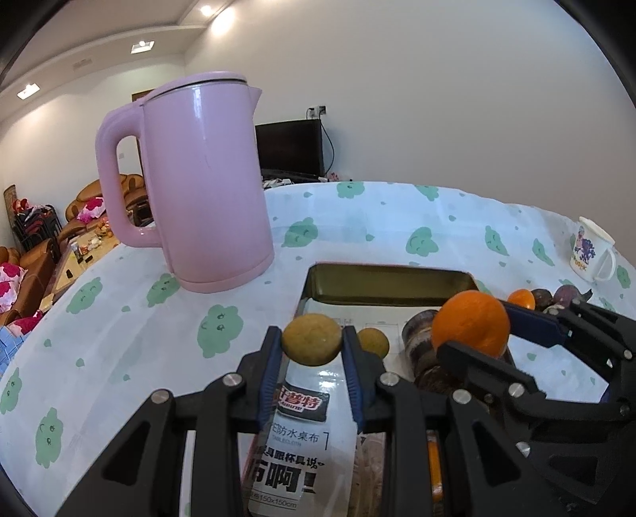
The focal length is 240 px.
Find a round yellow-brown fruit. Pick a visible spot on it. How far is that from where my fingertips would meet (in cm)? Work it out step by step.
Where the fingertips would meet: pixel (311, 335), depth ~ 13.1 cm
Round yellow-brown fruit: pixel (312, 338), depth ~ 10.6 cm
Ahead = object depth - fingertip depth = 10.6 - 13.1 = -2.5 cm
Right of the fingertips ~ 0.1 cm
Down from the fingertips ~ -0.5 cm
Distance = sqrt(ahead**2 + right**2 + down**2) = sqrt((-2.5)**2 + 0.1**2 + (-0.5)**2) = 2.6 cm
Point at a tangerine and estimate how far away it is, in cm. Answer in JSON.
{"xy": [473, 318], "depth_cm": 9.9}
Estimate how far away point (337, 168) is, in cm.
168.7
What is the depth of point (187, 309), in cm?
23.1
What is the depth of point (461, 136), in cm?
98.4
